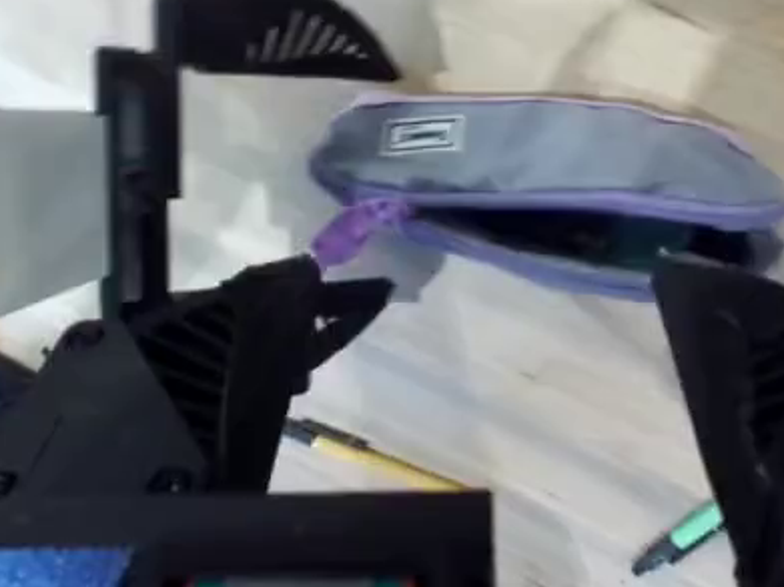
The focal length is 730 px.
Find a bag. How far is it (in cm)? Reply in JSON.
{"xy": [566, 189], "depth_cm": 29.1}
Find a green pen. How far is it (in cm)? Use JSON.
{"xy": [700, 523], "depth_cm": 41.1}
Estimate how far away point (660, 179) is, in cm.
28.3
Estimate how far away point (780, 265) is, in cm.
37.4
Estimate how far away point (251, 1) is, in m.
0.270
